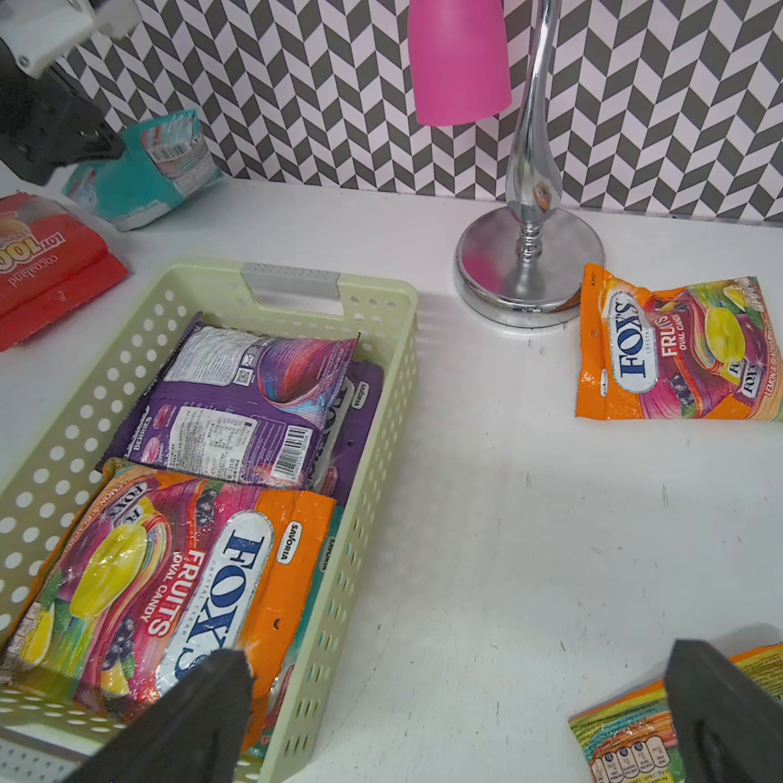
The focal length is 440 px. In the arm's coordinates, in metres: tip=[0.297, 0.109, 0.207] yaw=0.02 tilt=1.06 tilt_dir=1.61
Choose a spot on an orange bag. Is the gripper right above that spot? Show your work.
Orange bag: pixel (679, 352)
Going straight down, the gripper lands at: (453, 703)
Gap right in the picture ≈ 0.188 m
Gap up in the picture ≈ 0.223 m
Picture right, in the arm's axes = (cos(yaw), sin(yaw)) = (cos(0.02), sin(0.02)) = (1.000, 0.020)
Picture up, in the arm's axes = (-sin(yaw), cos(yaw)) = (-0.020, 1.000)
Move = gap right * picture right + gap up * picture up = 0.188 * (1.000, 0.020) + 0.223 * (-0.020, 1.000) = (0.184, 0.227) m
Target = tip + move = (0.297, 0.109) + (0.184, 0.227) = (0.481, 0.336) m
Length of the move = sqrt(0.184^2 + 0.227^2) = 0.292 m
Lined up (within 0.02 m)? 0.292 >= 0.02, so no
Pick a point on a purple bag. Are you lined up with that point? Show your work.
Purple bag: pixel (231, 414)
Going straight down, the gripper lands at: (453, 703)
Gap right in the picture ≈ -0.155 m
Gap up in the picture ≈ 0.162 m
Picture right, in the arm's axes = (cos(yaw), sin(yaw)) = (cos(0.02), sin(0.02)) = (1.000, 0.020)
Picture up, in the arm's axes = (-sin(yaw), cos(yaw)) = (-0.020, 1.000)
Move = gap right * picture right + gap up * picture up = -0.155 * (1.000, 0.020) + 0.162 * (-0.020, 1.000) = (-0.158, 0.159) m
Target = tip + move = (0.297, 0.109) + (-0.158, 0.159) = (0.139, 0.268) m
Length of the move = sqrt((-0.158)^2 + 0.159^2) = 0.224 m
Lined up (within 0.02 m)? 0.224 >= 0.02, so no
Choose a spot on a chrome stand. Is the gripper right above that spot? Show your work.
Chrome stand: pixel (526, 248)
Going straight down, the gripper lands at: (453, 703)
Gap right in the picture ≈ 0.083 m
Gap up in the picture ≈ 0.351 m
Picture right, in the arm's axes = (cos(yaw), sin(yaw)) = (cos(0.02), sin(0.02)) = (1.000, 0.020)
Picture up, in the arm's axes = (-sin(yaw), cos(yaw)) = (-0.020, 1.000)
Move = gap right * picture right + gap up * picture up = 0.083 * (1.000, 0.020) + 0.351 * (-0.020, 1.000) = (0.076, 0.353) m
Target = tip + move = (0.297, 0.109) + (0.076, 0.353) = (0.373, 0.462) m
Length of the move = sqrt(0.076^2 + 0.353^2) = 0.361 m
Lined up (within 0.02 m)? 0.361 >= 0.02, so no
